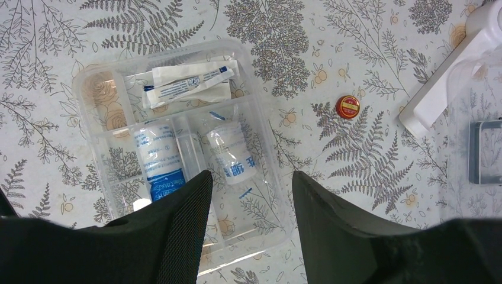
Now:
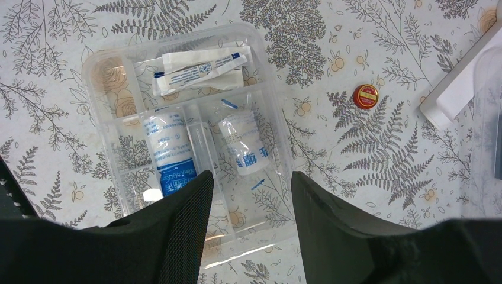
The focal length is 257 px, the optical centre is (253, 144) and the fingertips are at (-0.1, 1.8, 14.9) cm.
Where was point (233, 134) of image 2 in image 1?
[221, 144]
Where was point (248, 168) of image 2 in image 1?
[236, 178]
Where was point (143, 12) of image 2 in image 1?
[133, 28]
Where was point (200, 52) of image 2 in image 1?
[188, 66]
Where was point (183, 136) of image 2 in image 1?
[172, 147]
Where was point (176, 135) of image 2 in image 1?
[166, 147]
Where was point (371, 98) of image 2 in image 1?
[353, 109]
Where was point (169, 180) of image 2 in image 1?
[158, 190]
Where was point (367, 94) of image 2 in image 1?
[349, 104]
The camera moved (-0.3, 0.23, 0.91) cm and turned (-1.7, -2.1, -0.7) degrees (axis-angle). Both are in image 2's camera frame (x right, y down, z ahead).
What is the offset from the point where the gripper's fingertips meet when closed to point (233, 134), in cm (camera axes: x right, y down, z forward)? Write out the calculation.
Same point in image 1: (221, 144)
Lens distortion: small
Corrected for the turn = (221, 144) rotated by (1.7, 2.1, 0.7) degrees = (231, 136)
Parallax in x = 231 − 233 = -2 px, too small to triangulate
Estimated depth ≈ 22.0 cm
Right of the camera = (x − centre x) × depth / focal length = (233 − 253) × 22.0 / 257 = -1.7 cm
Down from the camera = (y − centre y) × depth / focal length = (134 − 144) × 22.0 / 257 = -0.9 cm
From the fingertips = (right, down, depth) − fingertips = (-1.7, -0.9, 22.0) − (-0.1, 1.8, 14.9) = (-1.6, -2.7, 7.1) cm
Would the fingertips close on that exact spot? no
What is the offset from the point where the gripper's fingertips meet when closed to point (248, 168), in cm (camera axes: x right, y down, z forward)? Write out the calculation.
Same point in image 1: (236, 178)
Lens distortion: small
Corrected for the turn = (236, 178) rotated by (1.7, 2.1, 0.7) degrees = (245, 170)
Parallax in x = 245 − 248 = -3 px, too small to triangulate
Estimated depth ≈ 22.0 cm
Right of the camera = (x − centre x) × depth / focal length = (248 − 253) × 22.0 / 257 = -0.4 cm
Down from the camera = (y − centre y) × depth / focal length = (168 − 144) × 22.0 / 257 = 2.1 cm
From the fingertips = (right, down, depth) − fingertips = (-0.4, 2.1, 22.0) − (-0.1, 1.8, 14.9) = (-0.3, 0.3, 7.1) cm
Would the fingertips close on that exact spot? no
